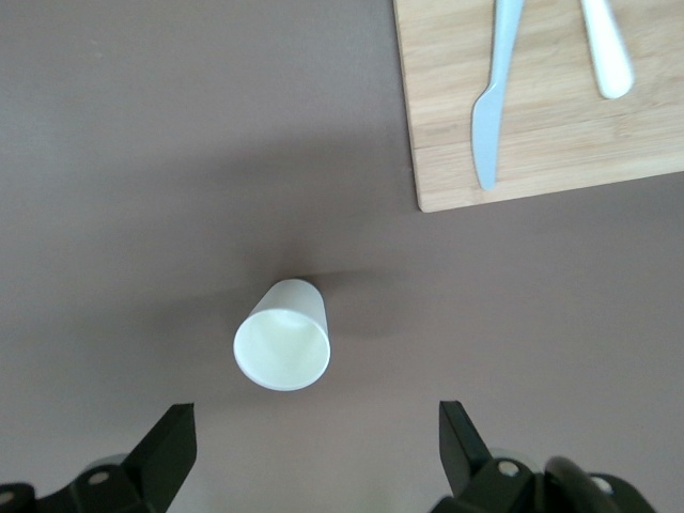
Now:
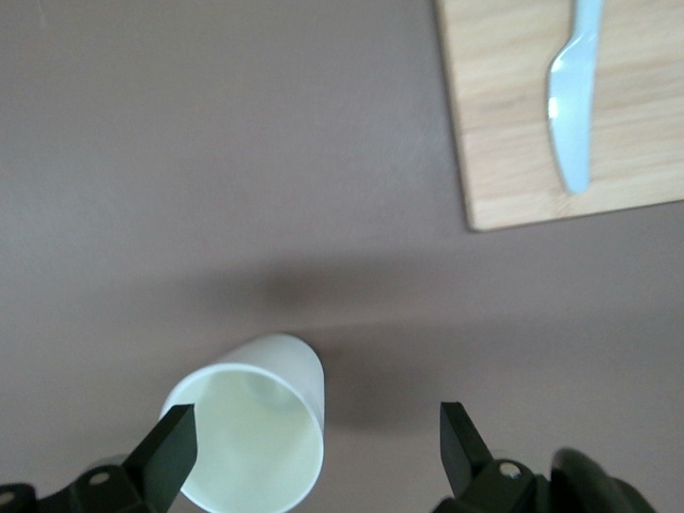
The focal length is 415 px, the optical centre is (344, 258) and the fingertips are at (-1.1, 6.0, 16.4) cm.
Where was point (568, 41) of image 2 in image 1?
[486, 87]
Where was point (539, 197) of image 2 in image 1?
[463, 191]
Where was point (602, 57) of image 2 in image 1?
[507, 99]
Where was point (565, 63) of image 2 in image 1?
[484, 103]
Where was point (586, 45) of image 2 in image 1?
[498, 91]
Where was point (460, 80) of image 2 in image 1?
[413, 113]
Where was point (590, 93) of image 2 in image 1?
[499, 123]
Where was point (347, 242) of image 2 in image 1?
[336, 218]
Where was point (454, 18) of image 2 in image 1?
[411, 68]
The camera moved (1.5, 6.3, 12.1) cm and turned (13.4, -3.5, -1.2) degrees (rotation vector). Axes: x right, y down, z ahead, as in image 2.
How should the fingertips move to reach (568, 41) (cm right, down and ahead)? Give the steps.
In image 1: (486, 87)
Lens distortion: small
Without the rotation = (486, 87) rotated by (-13.4, 3.5, 1.2) degrees = (507, 193)
Parallax in y = 193 − 41 = 152 px
Pixels from centre = 193 − 258 = -65 px
Depth = (focal length × move down − pixels from centre × move ahead) / parallax = (415 × 6.3 − (-65) × 12.1) / 152 = (2614.5 − (-786.5)) / 152 = 3401 / 152 = 22.4 cm
Right of the camera ≈ 12.2 cm
Down from the camera ≈ -11.9 cm
Offset = (right, down, depth) − fingertips = (12.2, -11.9, 22.4) − (-1.1, 6.0, 16.4) = (13.3, -17.9, 6.0) cm
Between the fingers? no
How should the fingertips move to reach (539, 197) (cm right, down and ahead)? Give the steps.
In image 1: (463, 191)
Lens distortion: small
Without the rotation = (463, 191) rotated by (-13.4, 3.5, 1.2) degrees = (490, 291)
Parallax in y = 291 − 197 = 94 px
Pixels from centre = 291 − 258 = 33 px
Depth = (focal length × move down − pixels from centre × move ahead) / parallax = (415 × 6.3 − 33 × 12.1) / 94 = (2614.5 − 399.3) / 94 = 2215.2 / 94 = 23.6 cm
Right of the camera = (x − centre x) × depth / focal length = (539 − 344) × 23.6 / 415 = 11.1 cm
Down from the camera = (y − centre y) × depth / focal length = (197 − 258) × 23.6 / 415 = -3.5 cm
Offset = (right, down, depth) − fingertips = (11.1, -3.5, 23.6) − (-1.1, 6.0, 16.4) = (12.2, -9.5, 7.2) cm
Between the fingers? no
